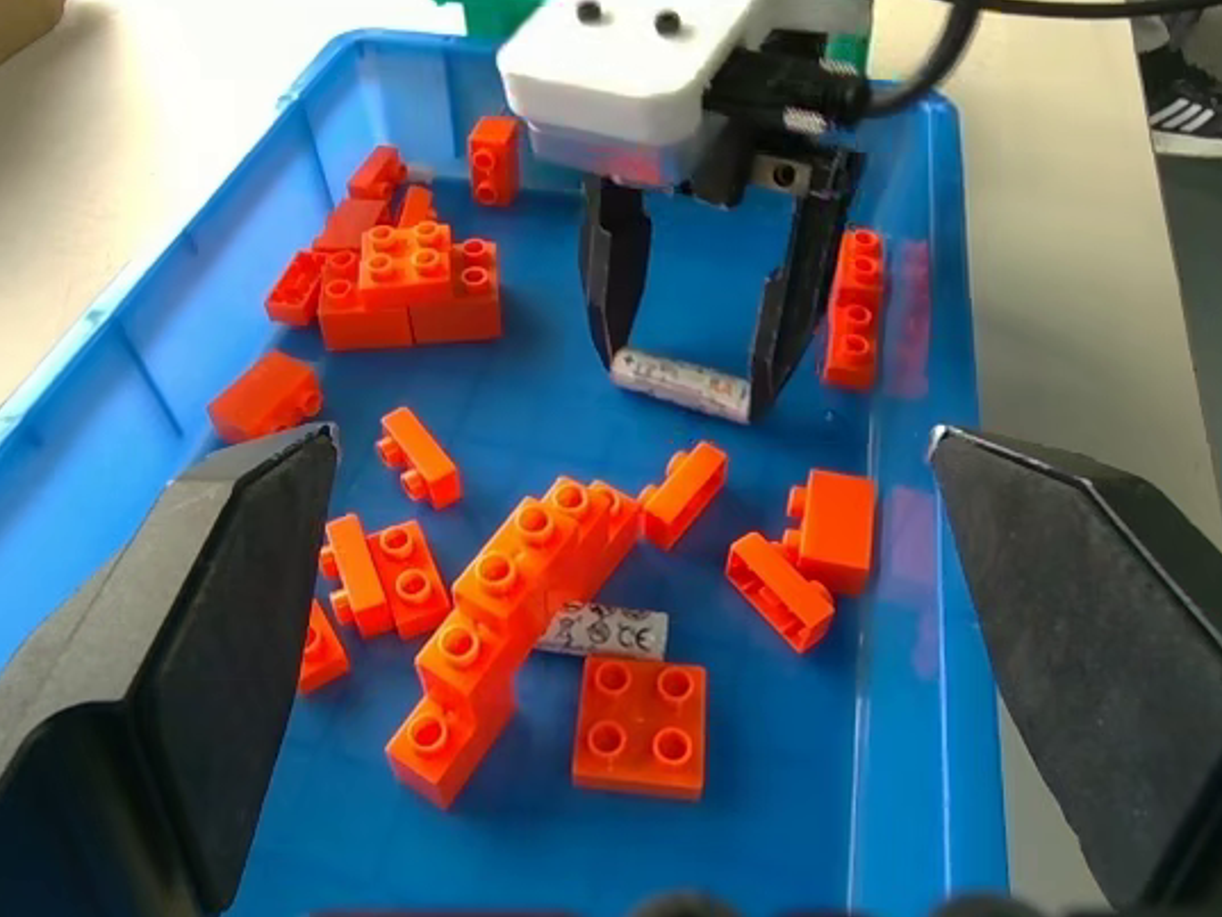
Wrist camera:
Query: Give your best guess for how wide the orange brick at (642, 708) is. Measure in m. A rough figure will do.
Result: 0.03
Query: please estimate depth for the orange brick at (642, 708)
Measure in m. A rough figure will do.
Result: 0.22
